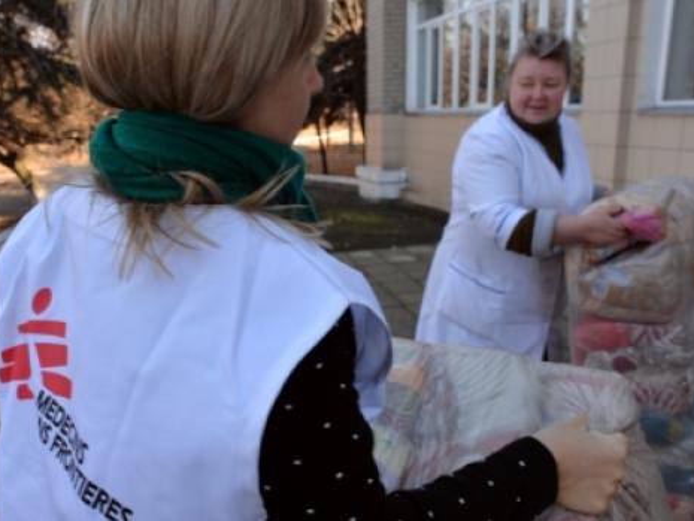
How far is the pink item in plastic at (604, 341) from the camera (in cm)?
202.1
